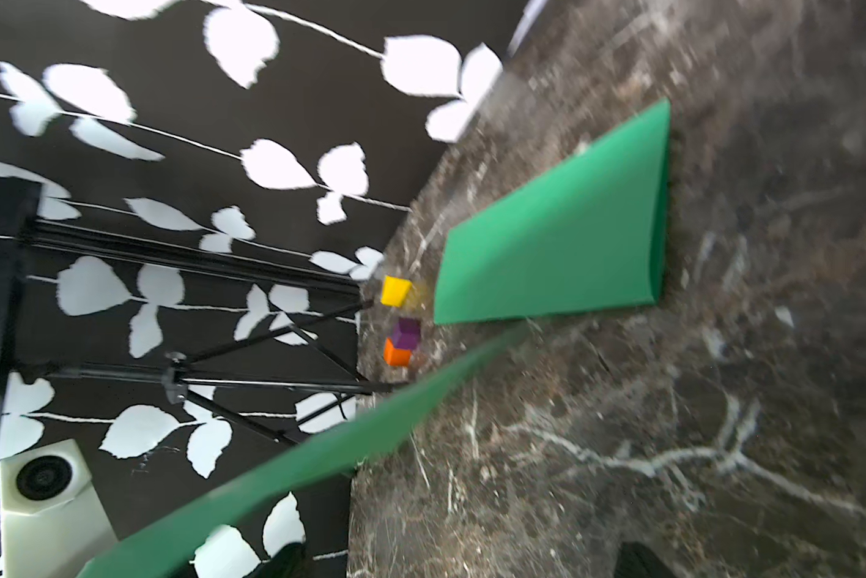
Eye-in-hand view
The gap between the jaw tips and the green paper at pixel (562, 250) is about 23.3 cm.
